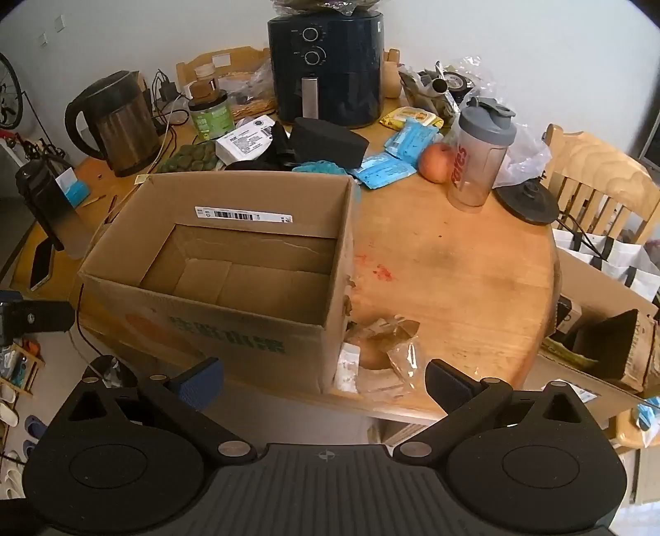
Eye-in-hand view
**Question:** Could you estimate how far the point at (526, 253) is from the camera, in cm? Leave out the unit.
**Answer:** 42.1

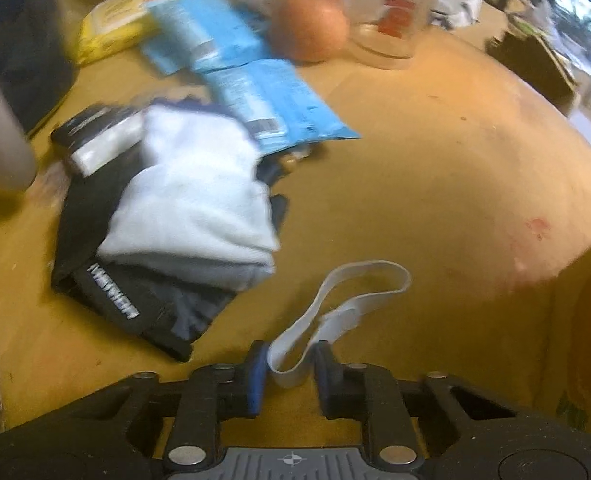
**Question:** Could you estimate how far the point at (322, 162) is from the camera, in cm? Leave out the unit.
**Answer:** 22.9

